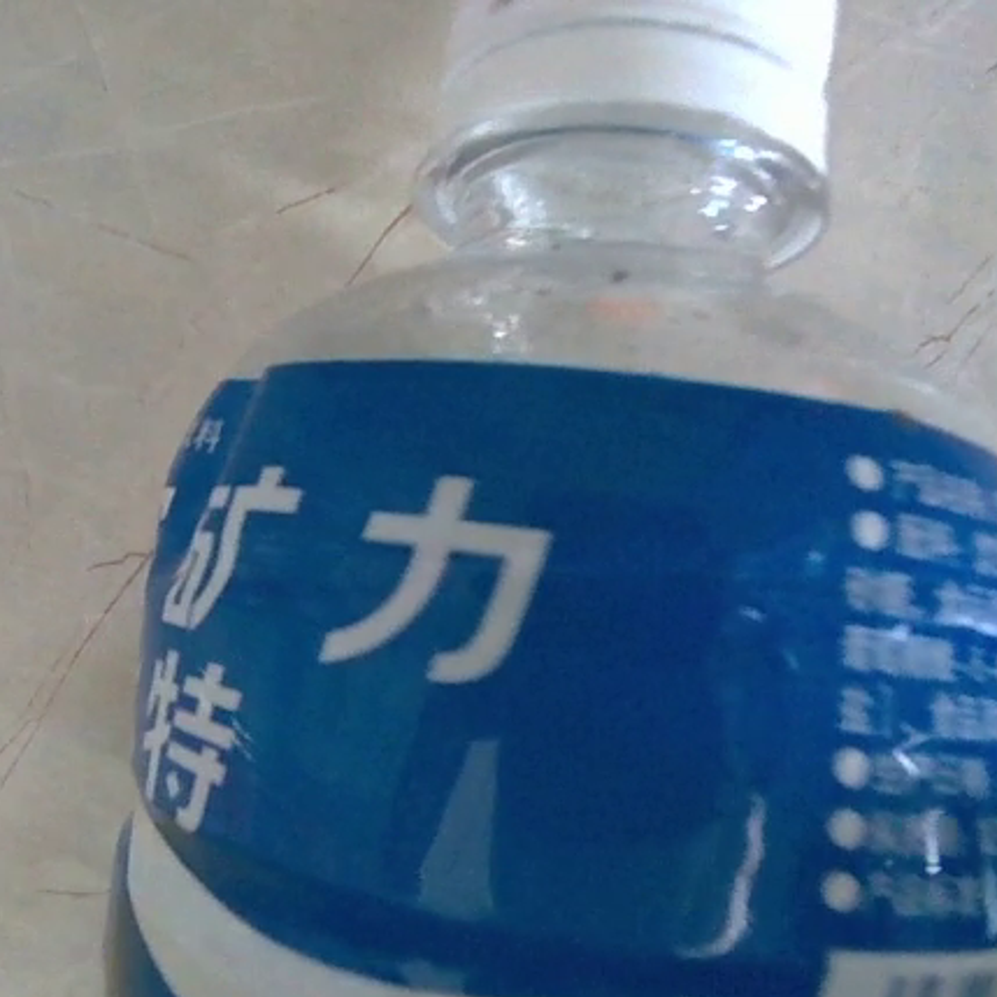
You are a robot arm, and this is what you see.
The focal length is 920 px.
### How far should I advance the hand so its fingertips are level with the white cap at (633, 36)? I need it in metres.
0.009 m

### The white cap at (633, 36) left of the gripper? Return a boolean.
False

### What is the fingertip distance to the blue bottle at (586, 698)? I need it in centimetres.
5.8 cm

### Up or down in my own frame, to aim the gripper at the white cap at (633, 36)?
Up

